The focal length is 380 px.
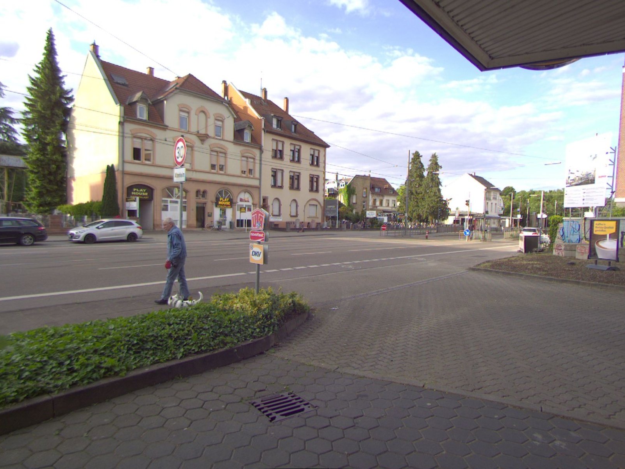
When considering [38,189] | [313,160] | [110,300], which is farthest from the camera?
[313,160]

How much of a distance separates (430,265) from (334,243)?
1078cm

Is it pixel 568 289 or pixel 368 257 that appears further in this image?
pixel 368 257

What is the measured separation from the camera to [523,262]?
43.9 feet

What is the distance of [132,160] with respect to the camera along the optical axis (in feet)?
109

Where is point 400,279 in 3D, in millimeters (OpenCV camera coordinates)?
(2616, 1281, 11448)

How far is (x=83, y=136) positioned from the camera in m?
36.6

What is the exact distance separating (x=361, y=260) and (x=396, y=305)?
8.72 metres

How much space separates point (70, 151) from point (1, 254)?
2925 centimetres

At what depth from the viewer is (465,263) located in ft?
48.3

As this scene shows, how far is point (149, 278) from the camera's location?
1068 cm

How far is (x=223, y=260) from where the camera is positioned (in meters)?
14.6

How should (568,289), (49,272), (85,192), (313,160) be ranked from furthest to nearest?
1. (313,160)
2. (85,192)
3. (49,272)
4. (568,289)

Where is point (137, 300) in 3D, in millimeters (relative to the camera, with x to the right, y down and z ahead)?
(-3486, 1265, 7598)

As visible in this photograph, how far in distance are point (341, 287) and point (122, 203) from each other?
94.1 feet

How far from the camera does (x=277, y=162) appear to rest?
4683cm

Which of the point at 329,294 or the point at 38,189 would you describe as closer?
the point at 329,294

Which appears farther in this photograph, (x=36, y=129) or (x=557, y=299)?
(x=36, y=129)

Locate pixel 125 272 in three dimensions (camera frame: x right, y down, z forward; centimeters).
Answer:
(-549, 108, 1125)

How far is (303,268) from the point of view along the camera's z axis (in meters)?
13.4

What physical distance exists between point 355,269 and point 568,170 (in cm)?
1294

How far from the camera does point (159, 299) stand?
764 cm

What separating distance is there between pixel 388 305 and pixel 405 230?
40.7m
